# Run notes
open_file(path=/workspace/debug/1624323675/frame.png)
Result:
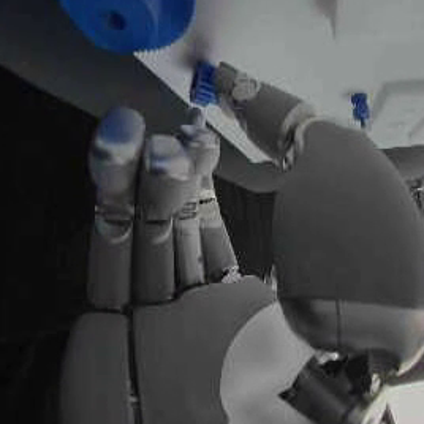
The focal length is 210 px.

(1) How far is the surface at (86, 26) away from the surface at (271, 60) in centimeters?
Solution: Best guess: 9.9 centimetres.
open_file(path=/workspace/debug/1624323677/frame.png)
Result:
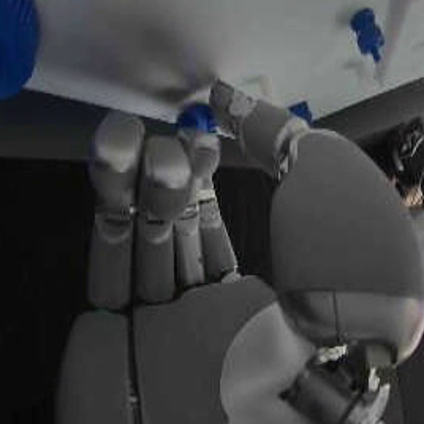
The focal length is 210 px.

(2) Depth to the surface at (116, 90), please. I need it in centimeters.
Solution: Maybe 10.1 centimetres.
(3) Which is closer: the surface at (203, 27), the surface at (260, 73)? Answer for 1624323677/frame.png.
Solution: That's the surface at (203, 27).
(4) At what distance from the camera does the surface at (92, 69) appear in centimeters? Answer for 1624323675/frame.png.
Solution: Its depth is about 13.4 centimetres.
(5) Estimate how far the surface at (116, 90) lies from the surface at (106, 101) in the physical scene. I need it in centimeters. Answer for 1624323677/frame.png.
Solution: It comes to 1.3 centimetres.
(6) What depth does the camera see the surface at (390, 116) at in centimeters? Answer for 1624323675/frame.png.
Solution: The depth is 13.6 centimetres.
